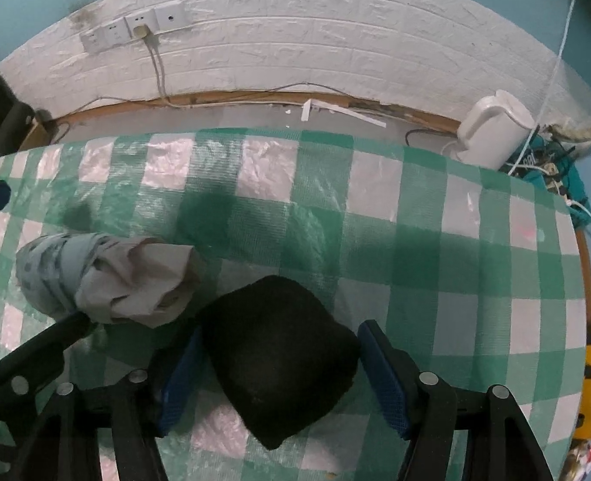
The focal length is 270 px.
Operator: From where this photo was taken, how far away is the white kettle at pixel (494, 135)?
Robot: 453 millimetres.
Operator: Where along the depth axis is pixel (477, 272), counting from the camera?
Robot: 134 millimetres.
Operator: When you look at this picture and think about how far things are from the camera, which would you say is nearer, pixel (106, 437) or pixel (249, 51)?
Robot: Pixel (106, 437).
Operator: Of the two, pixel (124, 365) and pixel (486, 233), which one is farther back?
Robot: Pixel (486, 233).
